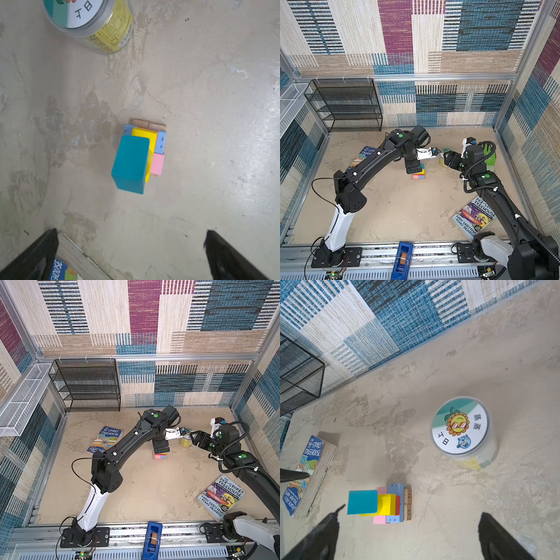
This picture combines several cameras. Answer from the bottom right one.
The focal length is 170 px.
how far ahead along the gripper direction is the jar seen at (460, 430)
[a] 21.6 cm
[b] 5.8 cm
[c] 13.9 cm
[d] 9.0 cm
[c] 13.9 cm
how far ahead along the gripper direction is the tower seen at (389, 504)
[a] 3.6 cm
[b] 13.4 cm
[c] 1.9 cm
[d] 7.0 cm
[b] 13.4 cm
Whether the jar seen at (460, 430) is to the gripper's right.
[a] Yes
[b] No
[a] Yes
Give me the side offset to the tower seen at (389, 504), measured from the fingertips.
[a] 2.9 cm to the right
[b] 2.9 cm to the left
[b] 2.9 cm to the left
